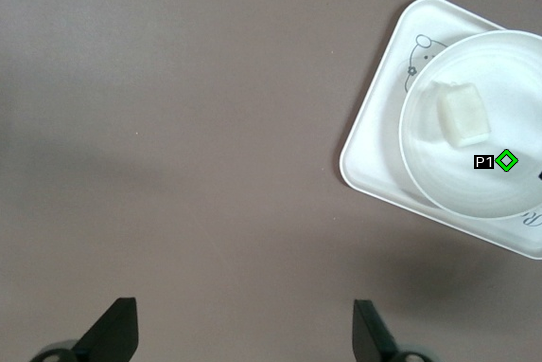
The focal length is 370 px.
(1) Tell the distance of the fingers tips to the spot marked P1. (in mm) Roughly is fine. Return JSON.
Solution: {"estimate_mm": 404}
